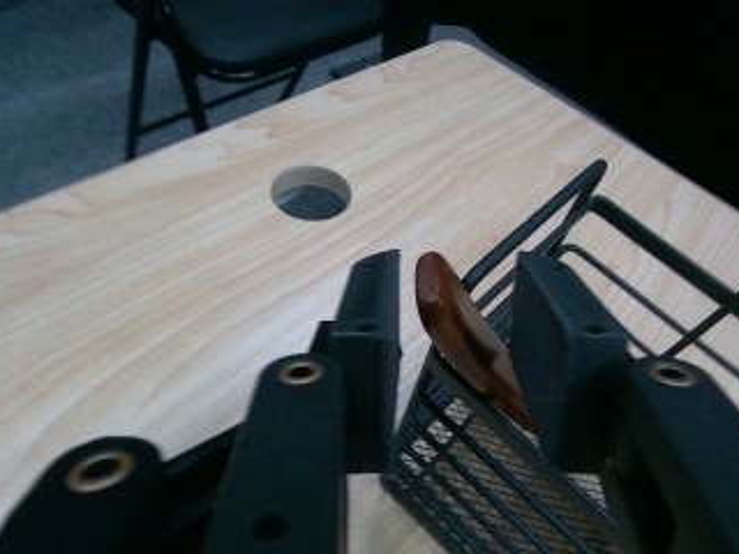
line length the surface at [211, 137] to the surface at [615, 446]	0.33 m
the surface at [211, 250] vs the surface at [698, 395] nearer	the surface at [698, 395]
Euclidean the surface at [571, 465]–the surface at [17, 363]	0.24 m
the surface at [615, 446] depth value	0.07 m
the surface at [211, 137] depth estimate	0.34 m
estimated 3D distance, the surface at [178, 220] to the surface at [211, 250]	0.03 m
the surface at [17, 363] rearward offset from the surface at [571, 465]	0.16 m
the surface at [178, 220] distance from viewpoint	0.29 m
